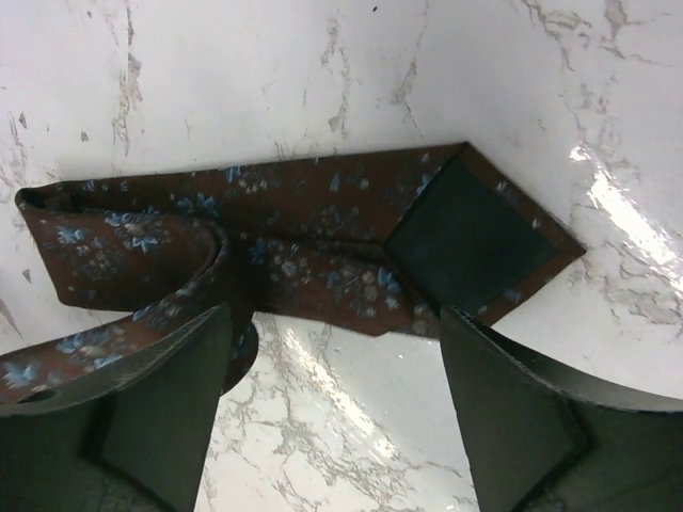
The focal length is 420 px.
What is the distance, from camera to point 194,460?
0.111 metres

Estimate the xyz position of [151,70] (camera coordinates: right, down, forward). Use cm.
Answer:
(-8.8, -8.7, 19.3)

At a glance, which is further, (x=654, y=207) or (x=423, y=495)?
(x=423, y=495)

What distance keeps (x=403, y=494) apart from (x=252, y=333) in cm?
11.3

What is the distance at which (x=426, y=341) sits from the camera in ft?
0.592

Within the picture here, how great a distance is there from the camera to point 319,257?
6.82 inches

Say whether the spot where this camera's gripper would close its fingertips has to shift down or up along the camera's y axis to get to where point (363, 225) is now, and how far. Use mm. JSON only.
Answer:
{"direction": "up", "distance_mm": 34}

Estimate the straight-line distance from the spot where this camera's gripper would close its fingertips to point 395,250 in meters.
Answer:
0.040

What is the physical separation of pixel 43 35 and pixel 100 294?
136 mm

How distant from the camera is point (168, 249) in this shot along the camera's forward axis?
19.0 cm

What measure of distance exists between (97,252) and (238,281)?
8.1cm

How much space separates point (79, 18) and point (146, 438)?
21.0 cm

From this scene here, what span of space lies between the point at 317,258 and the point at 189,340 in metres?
0.074

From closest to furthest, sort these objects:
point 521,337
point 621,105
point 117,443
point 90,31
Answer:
point 117,443, point 621,105, point 521,337, point 90,31

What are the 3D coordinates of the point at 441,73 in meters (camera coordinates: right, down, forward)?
(0.036, -0.066, 0.148)

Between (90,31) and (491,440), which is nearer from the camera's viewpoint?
(491,440)

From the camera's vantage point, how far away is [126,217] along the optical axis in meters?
0.192

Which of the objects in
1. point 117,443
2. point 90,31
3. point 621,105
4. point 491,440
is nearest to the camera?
point 117,443

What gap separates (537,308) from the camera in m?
0.159

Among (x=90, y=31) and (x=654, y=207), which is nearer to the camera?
(x=654, y=207)

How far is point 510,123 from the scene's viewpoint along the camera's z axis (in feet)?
0.474

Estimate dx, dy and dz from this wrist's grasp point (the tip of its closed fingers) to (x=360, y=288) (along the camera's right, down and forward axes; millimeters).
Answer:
(10, -8, 21)

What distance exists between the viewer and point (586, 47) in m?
0.130

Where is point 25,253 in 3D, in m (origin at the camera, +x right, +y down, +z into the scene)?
(-0.205, -0.002, 0.269)

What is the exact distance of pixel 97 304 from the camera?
0.220 meters

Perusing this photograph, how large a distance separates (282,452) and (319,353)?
73mm

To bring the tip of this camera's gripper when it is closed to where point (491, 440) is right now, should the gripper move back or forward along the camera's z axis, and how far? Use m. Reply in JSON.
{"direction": "back", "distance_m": 0.050}
